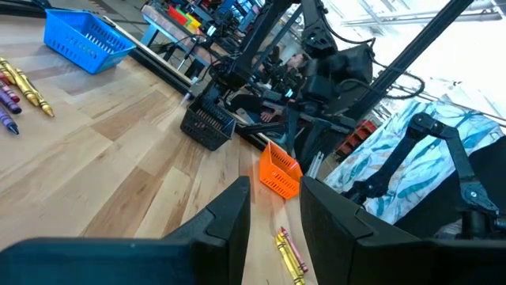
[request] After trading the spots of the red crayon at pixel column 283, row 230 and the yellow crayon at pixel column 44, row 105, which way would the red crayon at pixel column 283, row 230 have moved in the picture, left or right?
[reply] left
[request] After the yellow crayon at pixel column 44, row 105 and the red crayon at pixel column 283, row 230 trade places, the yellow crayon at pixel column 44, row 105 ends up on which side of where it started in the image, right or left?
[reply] right
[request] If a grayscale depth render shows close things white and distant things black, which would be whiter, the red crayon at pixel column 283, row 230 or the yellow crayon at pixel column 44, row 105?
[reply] the yellow crayon
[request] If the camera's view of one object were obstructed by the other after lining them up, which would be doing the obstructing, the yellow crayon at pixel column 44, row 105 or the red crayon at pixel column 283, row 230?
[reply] the yellow crayon
